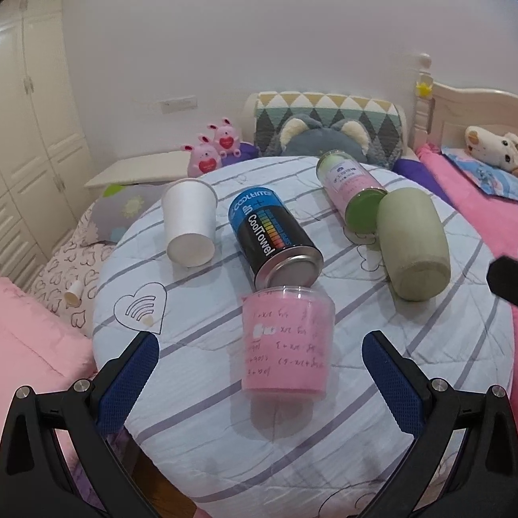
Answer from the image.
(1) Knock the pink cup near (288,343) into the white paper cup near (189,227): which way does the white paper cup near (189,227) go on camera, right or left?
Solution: left
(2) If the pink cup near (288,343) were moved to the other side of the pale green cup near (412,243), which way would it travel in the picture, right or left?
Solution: right
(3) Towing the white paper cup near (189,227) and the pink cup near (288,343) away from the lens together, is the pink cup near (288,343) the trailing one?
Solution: yes
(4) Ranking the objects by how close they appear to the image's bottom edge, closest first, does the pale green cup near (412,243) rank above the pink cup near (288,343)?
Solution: no
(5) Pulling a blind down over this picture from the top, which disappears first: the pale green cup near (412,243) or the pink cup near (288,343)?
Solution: the pale green cup
